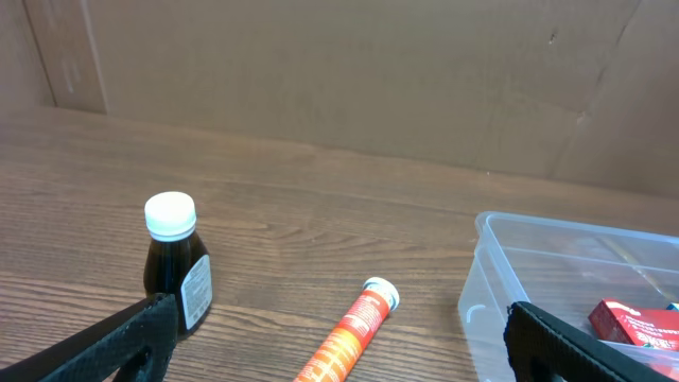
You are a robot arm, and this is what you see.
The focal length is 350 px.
- distance from camera to the spot at 23,243: 0.321 metres
- proximity winner the spot at 481,366 vs the spot at 364,278: the spot at 481,366
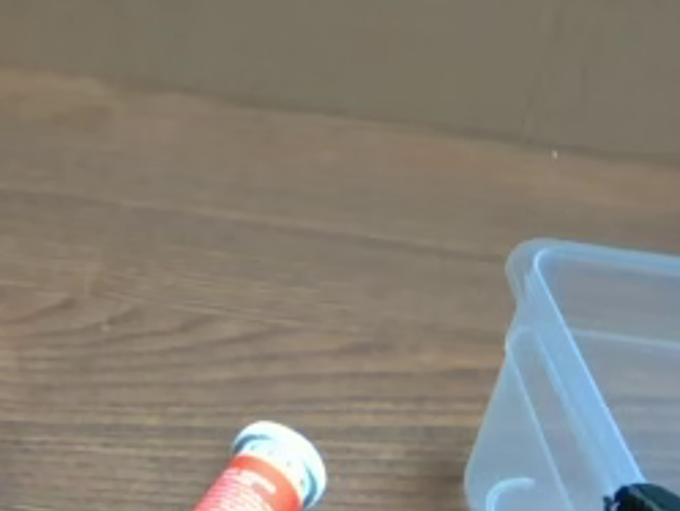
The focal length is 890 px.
- distance from camera to the spot at 75,383: 0.342 metres
- proximity winner the spot at 247,389 vs the spot at 471,94: the spot at 247,389
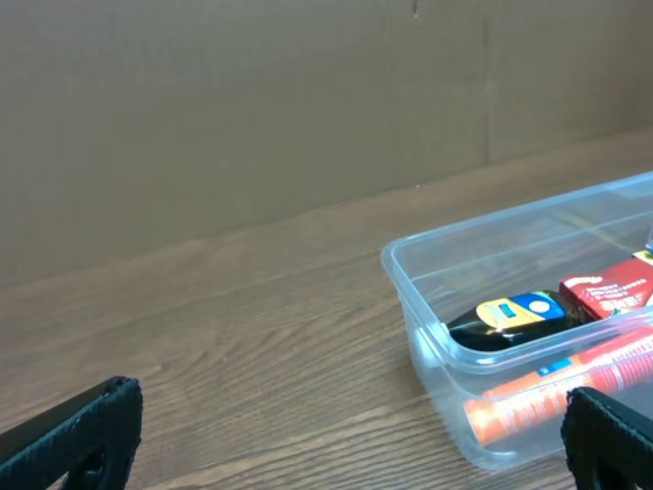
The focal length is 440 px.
- distance from camera to the spot at 278,83: 0.550 metres
- proximity winner the spot at 264,395 vs the spot at 46,270: the spot at 264,395
